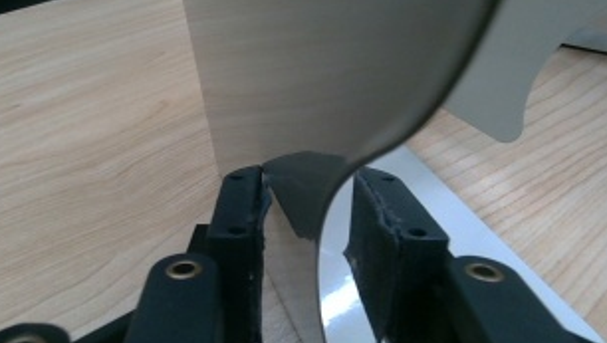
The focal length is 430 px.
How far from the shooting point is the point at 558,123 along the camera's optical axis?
22.3cm

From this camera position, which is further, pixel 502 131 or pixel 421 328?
pixel 502 131

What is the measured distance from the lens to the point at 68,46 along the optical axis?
0.31 m

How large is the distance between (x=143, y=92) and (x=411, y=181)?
6.52 inches

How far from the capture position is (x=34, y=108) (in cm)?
24.6

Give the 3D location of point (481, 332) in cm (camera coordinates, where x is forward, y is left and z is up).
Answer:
(6.0, -2.4, -2.2)

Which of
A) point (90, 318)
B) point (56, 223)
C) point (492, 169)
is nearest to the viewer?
point (90, 318)

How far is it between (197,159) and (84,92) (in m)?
0.11

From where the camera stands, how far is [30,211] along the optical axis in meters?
0.18

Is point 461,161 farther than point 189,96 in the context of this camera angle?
No

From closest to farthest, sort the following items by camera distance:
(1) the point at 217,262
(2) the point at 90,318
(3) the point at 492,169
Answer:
(1) the point at 217,262 < (2) the point at 90,318 < (3) the point at 492,169

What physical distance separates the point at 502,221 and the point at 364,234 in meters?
0.10

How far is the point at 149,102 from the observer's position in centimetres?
24.8

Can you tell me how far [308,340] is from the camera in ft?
0.44

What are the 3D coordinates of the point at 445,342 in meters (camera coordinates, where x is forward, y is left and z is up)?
(0.074, -0.024, -0.029)

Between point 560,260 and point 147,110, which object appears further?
point 147,110

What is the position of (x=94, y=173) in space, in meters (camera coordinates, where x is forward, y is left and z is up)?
(0.201, 0.102, -0.001)

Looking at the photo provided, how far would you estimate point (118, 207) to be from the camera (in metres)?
0.18

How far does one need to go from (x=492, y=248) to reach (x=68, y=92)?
24.9 cm

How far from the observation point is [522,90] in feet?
0.65

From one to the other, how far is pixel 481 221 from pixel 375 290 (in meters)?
0.11

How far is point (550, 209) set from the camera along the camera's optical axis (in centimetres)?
18.1

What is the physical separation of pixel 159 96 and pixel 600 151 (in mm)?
228
